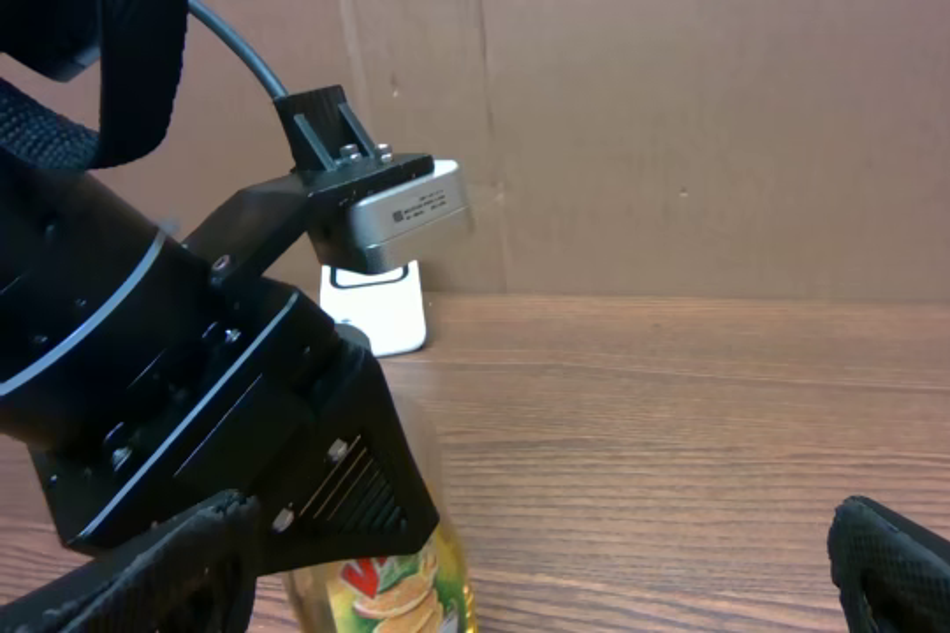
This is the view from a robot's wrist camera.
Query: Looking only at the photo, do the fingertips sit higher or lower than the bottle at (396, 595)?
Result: Higher.
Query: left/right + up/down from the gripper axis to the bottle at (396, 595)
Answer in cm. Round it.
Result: Left by 6 centimetres; down by 10 centimetres.
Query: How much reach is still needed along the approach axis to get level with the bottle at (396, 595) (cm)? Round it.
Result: ~6 centimetres.
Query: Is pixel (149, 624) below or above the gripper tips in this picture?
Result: Below.
